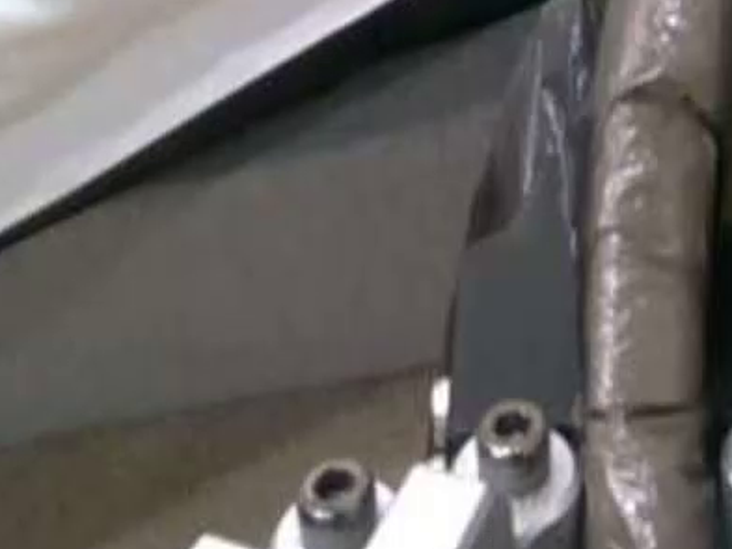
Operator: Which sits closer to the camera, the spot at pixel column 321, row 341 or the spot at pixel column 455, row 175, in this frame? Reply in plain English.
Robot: That would be the spot at pixel column 455, row 175.
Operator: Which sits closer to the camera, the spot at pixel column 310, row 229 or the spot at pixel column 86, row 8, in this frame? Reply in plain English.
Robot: That would be the spot at pixel column 86, row 8.
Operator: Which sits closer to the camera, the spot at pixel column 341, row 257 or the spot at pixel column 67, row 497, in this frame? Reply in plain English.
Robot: That would be the spot at pixel column 341, row 257.
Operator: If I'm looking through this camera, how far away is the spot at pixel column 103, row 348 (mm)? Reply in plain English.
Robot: That's 597 millimeters.
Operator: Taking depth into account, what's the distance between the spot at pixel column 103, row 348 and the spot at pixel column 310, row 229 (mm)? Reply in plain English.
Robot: I get 152 millimeters.
